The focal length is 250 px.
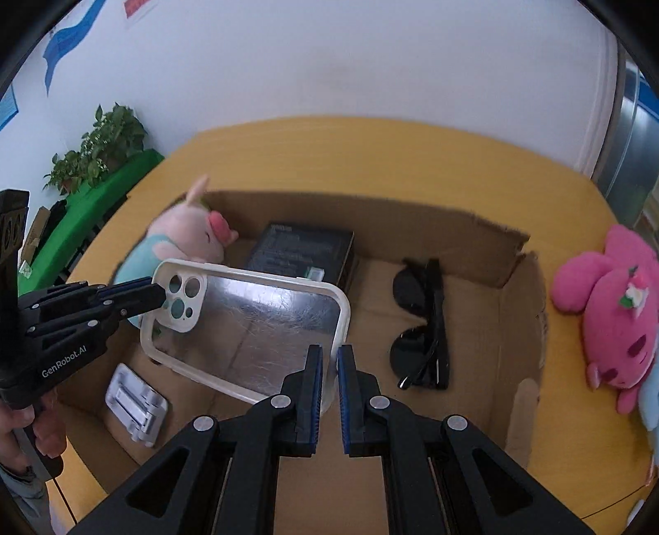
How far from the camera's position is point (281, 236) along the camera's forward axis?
0.867 feet

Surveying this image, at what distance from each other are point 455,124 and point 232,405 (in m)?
0.76

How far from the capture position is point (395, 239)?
0.26 meters

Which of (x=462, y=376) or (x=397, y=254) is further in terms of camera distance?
(x=397, y=254)

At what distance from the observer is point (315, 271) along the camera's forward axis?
234 mm

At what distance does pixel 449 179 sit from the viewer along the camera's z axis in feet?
1.24

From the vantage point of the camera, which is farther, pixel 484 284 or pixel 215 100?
pixel 215 100

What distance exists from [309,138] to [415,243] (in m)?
0.44

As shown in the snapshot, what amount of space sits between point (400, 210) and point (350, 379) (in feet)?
0.61

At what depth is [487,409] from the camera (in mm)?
177

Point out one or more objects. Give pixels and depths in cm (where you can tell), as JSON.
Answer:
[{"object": "black flat box", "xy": [303, 251], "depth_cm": 25.0}, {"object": "pink-and-teal pig plush", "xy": [181, 239], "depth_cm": 23.0}, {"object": "small white gadget", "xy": [136, 405], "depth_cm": 18.8}, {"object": "pink plush", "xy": [614, 313]}, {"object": "open cardboard box", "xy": [511, 313], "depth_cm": 20.2}]

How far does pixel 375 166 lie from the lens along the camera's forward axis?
417mm

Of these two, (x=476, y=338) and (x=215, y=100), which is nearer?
(x=476, y=338)

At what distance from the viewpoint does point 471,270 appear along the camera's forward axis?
0.24m

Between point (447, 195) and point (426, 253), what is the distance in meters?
0.16

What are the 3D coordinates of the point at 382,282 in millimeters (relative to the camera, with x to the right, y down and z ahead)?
(57, -3, 268)

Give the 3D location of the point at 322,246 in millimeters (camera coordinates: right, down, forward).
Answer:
(-7, -40, 252)

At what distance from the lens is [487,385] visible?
18.9 centimetres
